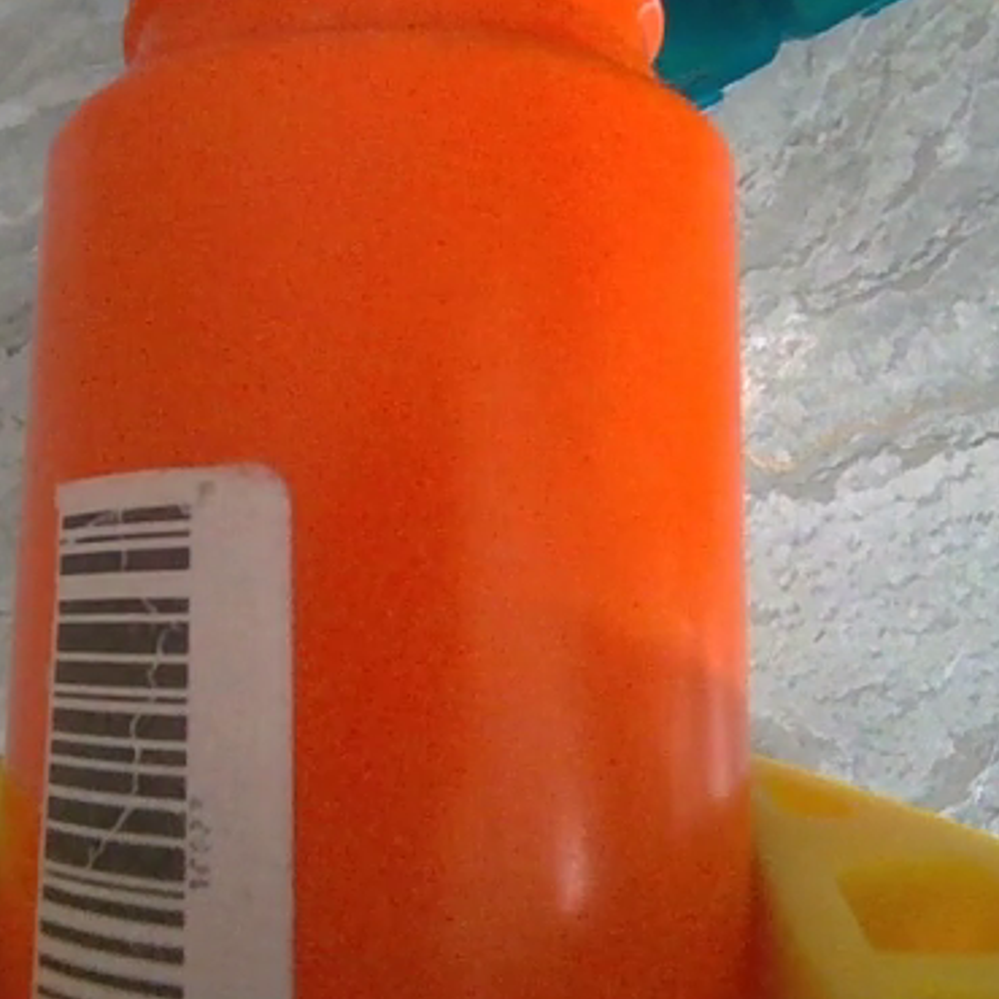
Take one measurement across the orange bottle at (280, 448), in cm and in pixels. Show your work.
Actual span ≈ 4.7 cm
Edge pixels: (28, 448), (738, 448)
Span in the image = 738 − 28 = 710 px
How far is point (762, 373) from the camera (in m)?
0.148
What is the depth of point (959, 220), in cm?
15.2
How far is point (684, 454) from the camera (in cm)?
6.6
